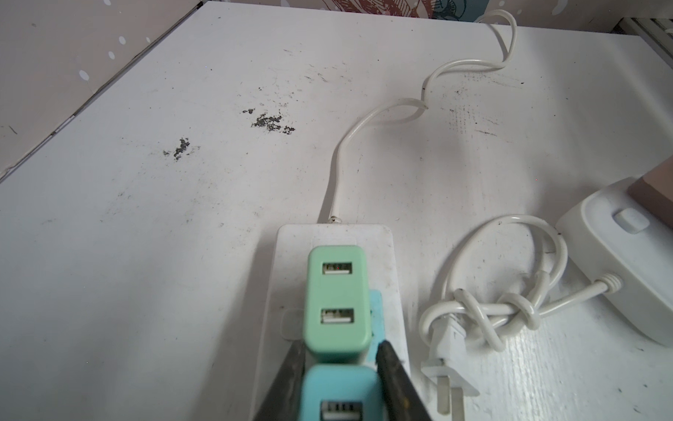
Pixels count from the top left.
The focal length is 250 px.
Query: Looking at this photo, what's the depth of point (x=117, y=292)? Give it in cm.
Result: The depth is 17.8 centimetres.
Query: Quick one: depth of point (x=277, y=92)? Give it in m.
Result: Around 0.301 metres.
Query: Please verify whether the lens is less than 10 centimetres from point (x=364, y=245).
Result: no
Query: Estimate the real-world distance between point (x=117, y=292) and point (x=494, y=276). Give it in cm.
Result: Looks like 26.8 centimetres.
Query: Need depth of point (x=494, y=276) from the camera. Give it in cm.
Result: Estimated at 17.9 centimetres.
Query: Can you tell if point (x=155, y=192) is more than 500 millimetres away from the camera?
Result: no
